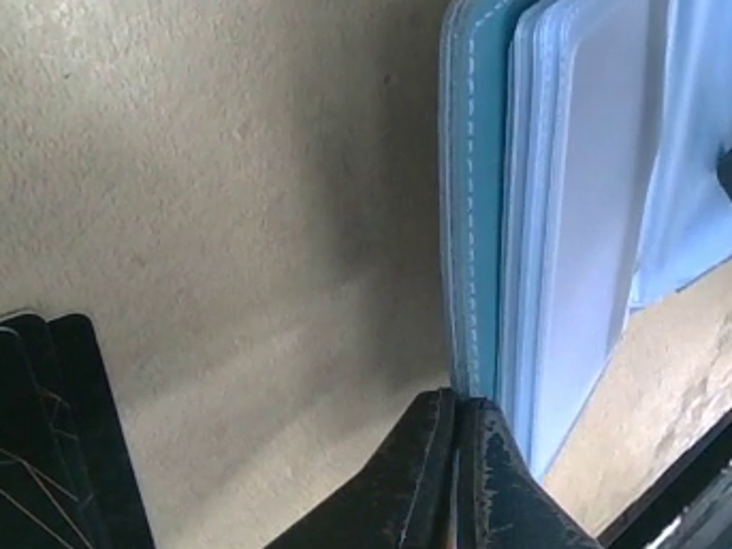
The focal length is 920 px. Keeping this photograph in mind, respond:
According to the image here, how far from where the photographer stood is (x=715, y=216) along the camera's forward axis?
0.689ft

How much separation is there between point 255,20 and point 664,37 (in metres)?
0.07

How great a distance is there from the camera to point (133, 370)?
0.491 feet

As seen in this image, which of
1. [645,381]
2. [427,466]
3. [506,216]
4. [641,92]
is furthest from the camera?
[645,381]

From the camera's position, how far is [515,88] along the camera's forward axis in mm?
119

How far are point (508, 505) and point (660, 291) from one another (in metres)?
0.13

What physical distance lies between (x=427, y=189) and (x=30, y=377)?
0.07 meters

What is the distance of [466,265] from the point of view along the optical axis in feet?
0.43

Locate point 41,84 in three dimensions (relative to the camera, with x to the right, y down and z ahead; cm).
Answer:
(-3.9, -2.4, 12.0)

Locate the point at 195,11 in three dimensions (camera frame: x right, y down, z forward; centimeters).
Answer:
(-2.2, -3.5, 12.6)

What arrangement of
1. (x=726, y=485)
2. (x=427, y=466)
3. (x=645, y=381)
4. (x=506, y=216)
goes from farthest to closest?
1. (x=726, y=485)
2. (x=645, y=381)
3. (x=506, y=216)
4. (x=427, y=466)

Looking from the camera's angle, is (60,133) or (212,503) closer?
(60,133)

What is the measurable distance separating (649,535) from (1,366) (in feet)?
0.77

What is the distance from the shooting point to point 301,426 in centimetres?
17.8

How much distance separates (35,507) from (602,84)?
0.353 feet

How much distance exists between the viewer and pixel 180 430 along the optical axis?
16.1 cm

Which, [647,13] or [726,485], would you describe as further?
[726,485]

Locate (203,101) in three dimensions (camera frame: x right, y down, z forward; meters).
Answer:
(-0.022, -0.024, 0.134)

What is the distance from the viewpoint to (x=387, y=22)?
14.4cm

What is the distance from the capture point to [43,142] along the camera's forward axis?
124 mm

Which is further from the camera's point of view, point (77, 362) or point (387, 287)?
point (387, 287)

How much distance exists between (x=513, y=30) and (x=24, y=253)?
7.1cm

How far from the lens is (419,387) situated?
193 millimetres
